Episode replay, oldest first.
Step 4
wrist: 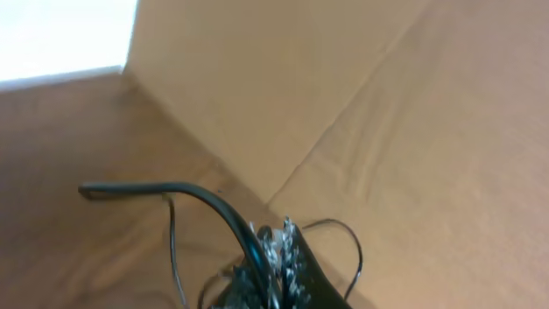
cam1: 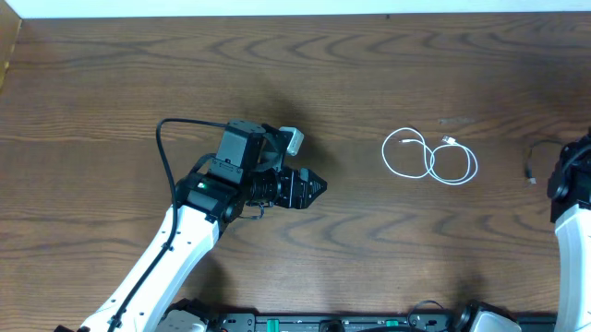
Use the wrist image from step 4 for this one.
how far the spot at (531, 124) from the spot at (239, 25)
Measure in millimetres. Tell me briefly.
I get 388 millimetres.
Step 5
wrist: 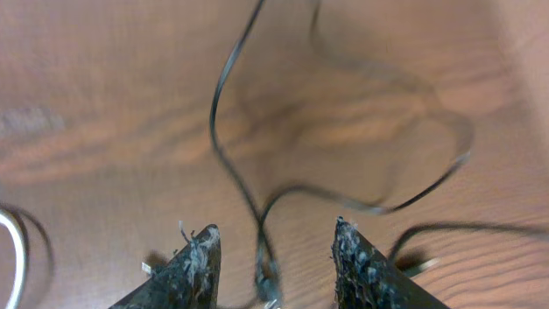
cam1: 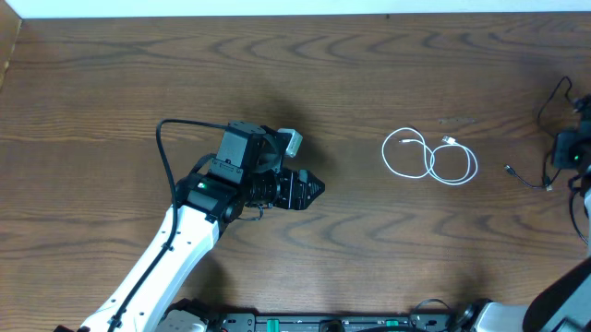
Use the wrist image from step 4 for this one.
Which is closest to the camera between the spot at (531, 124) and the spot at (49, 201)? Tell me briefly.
The nearer one is the spot at (531, 124).
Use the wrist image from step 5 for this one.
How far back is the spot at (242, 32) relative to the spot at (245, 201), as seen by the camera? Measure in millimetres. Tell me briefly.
Roughly 37 millimetres.
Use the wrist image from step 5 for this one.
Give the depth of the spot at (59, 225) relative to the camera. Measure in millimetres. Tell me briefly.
Depth: 207 millimetres.
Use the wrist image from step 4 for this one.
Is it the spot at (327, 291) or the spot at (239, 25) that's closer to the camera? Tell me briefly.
Closer: the spot at (327, 291)
